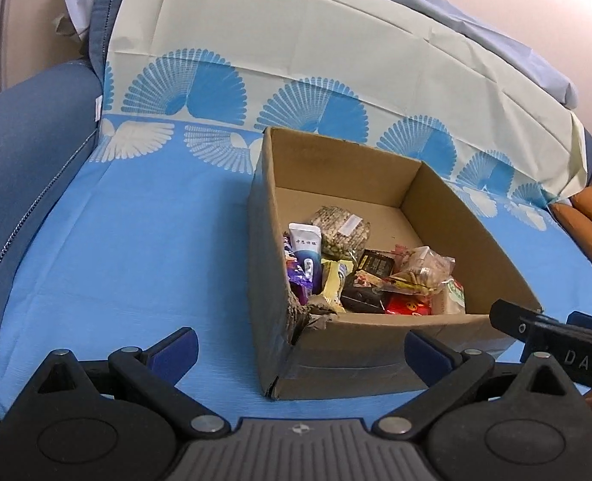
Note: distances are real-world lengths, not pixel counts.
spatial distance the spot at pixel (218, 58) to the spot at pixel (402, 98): 45.4 cm.
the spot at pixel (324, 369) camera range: 24.0 cm.
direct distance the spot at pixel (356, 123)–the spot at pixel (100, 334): 69.3 cm.
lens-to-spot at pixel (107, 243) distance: 36.8 cm.
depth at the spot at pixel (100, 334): 26.8 cm.
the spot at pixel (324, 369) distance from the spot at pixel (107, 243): 31.6 cm.
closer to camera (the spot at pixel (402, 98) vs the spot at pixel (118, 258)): The spot at pixel (118, 258).
